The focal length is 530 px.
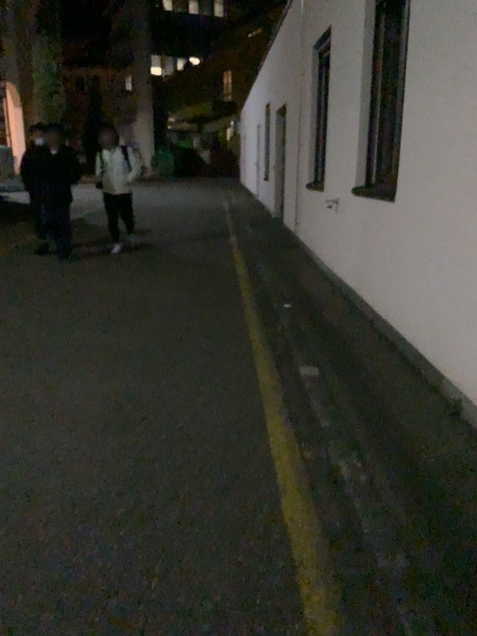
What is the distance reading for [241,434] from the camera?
108 inches

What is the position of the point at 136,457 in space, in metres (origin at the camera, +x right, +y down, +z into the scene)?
(-0.47, 0.68, 2.50)

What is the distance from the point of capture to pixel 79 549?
1908 millimetres

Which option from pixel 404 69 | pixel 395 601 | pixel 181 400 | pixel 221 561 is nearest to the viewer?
pixel 395 601

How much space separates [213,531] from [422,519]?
81 centimetres

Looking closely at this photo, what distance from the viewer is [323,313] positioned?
4715 mm

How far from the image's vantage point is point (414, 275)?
3379 millimetres

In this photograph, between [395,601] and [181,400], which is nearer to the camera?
[395,601]

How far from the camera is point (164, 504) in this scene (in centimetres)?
217

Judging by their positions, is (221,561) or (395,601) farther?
(221,561)

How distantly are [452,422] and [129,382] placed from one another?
188cm

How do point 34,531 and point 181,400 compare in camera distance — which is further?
point 181,400

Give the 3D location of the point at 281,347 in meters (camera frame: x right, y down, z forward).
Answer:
(0.32, 0.27, 3.95)

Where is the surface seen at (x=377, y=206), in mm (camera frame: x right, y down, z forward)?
(1090, -815, 4145)

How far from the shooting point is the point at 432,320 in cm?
316

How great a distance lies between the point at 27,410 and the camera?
293cm

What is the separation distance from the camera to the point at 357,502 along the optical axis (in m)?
2.19

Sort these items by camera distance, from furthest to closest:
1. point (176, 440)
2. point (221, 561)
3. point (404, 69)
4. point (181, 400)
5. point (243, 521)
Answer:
point (404, 69)
point (181, 400)
point (176, 440)
point (243, 521)
point (221, 561)

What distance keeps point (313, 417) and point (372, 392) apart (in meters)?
0.46

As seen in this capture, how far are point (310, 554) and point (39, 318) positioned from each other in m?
3.32

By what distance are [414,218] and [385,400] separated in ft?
3.84

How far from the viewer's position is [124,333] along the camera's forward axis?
4.19m

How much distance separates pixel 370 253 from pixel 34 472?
3.03 m
